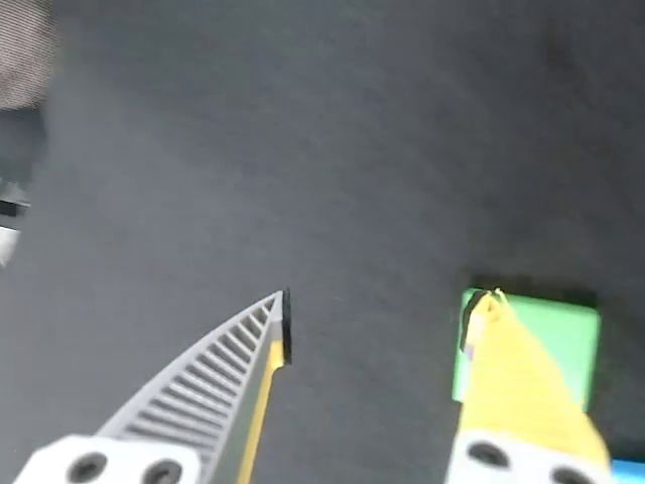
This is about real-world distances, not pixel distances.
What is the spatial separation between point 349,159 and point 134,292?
12.4 cm

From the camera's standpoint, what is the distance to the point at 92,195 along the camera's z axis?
22.5 cm

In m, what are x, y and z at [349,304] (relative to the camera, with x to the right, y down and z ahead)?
(0.014, 0.024, 0.165)

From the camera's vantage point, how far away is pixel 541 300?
14.0cm

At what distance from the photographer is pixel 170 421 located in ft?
0.27

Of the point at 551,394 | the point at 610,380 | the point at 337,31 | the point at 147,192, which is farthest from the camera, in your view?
the point at 147,192

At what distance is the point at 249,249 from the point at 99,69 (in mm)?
109

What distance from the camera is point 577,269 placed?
0.13 m

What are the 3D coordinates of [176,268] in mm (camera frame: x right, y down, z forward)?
(-60, 14, 203)

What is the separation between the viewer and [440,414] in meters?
0.15

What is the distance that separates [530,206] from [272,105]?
0.316 feet

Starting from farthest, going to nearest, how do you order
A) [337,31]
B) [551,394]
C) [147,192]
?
[147,192] → [337,31] → [551,394]

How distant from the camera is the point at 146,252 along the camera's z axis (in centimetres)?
21.0

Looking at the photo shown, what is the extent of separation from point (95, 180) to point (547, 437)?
0.703ft

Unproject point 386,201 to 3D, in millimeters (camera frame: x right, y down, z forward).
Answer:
(25, -12, 156)

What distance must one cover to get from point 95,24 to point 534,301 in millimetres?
210

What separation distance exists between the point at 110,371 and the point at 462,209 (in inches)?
7.36

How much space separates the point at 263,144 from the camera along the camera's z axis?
176 millimetres

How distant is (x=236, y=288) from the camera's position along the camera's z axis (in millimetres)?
190

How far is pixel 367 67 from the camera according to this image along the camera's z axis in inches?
6.10

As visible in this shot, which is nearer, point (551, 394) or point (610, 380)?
point (551, 394)

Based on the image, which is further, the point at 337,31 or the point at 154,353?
the point at 154,353

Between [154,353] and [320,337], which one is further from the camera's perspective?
[154,353]
